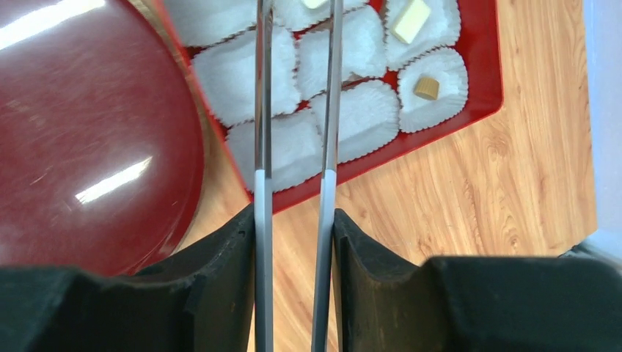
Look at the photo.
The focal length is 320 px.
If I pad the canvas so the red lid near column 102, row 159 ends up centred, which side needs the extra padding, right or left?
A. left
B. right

A

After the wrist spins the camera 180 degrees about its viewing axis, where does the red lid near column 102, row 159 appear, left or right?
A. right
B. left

A

